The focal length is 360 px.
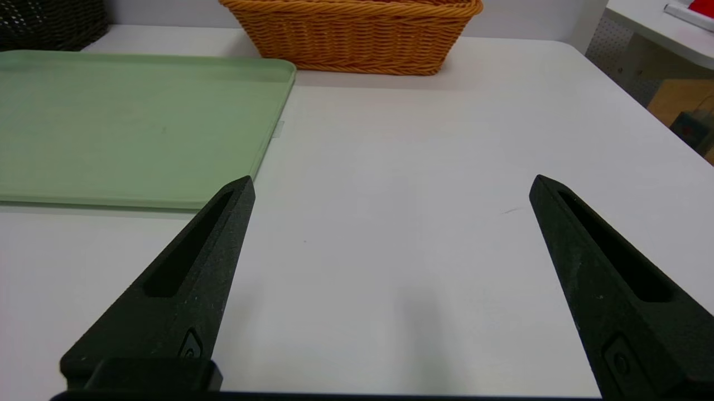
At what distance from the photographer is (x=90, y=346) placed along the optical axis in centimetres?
6.2

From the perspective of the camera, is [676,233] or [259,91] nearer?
[676,233]

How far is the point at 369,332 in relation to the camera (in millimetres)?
197

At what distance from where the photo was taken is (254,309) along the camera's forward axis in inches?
8.06

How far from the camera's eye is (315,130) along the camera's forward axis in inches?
13.35

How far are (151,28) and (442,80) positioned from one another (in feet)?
1.524

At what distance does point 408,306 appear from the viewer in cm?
20.9

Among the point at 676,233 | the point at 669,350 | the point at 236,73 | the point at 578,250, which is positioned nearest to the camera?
the point at 669,350

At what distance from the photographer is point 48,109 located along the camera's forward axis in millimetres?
351

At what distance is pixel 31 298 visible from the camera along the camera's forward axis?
206 mm

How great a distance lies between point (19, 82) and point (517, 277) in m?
0.524

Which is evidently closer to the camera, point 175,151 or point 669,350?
point 669,350

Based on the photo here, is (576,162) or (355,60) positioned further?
(355,60)

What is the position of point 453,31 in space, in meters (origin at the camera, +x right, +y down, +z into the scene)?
(0.103, -0.189, 0.396)

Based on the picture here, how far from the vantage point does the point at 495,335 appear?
197 mm

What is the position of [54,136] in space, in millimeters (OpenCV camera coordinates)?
(-272, -59, 319)

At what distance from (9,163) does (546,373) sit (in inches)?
16.21

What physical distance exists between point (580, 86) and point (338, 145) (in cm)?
31.7

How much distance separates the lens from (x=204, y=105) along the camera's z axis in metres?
0.364

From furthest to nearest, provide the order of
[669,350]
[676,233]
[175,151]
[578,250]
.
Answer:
[175,151], [676,233], [578,250], [669,350]

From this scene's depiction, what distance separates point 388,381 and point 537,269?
12.0 cm

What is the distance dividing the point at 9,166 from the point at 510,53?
56.5 centimetres

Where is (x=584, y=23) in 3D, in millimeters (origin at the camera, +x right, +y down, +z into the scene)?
(350, -280, 560)
